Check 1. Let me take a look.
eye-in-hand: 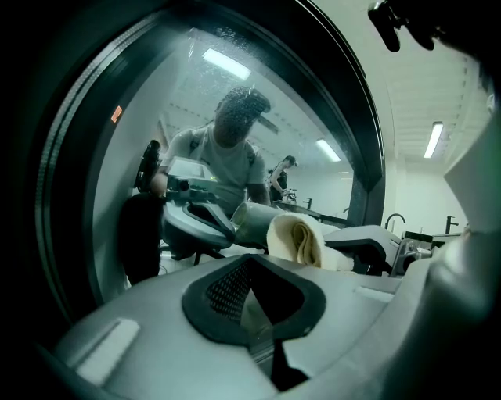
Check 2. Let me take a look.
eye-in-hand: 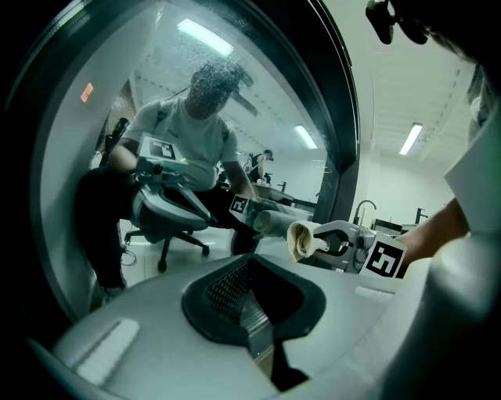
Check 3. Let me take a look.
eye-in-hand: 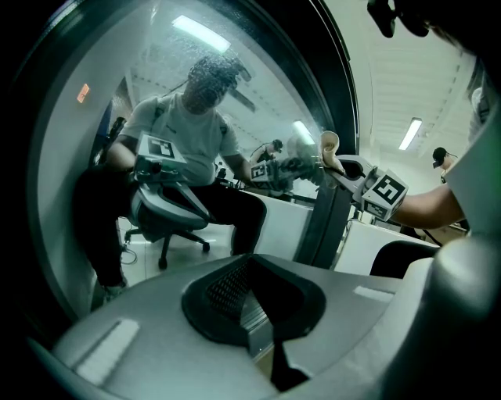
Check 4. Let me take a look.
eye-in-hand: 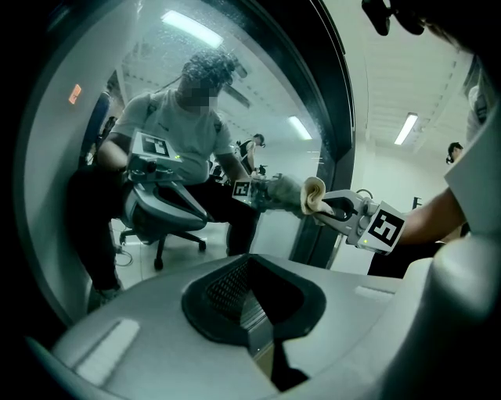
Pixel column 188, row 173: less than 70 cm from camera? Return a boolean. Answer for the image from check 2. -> true
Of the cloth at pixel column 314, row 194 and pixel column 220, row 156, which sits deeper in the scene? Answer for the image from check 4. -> pixel column 220, row 156
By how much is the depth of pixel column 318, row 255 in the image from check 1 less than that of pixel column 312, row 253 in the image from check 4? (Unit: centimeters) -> 53.9
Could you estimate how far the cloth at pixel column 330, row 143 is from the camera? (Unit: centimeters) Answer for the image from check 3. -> 21.6
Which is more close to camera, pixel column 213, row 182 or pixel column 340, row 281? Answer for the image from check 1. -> pixel column 340, row 281
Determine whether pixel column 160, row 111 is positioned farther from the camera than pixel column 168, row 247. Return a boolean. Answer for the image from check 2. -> false
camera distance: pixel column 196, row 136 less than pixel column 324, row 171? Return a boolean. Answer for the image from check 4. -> true
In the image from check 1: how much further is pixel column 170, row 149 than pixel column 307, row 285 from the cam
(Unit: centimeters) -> 34.5
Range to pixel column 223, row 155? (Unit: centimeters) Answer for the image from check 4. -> 56.3
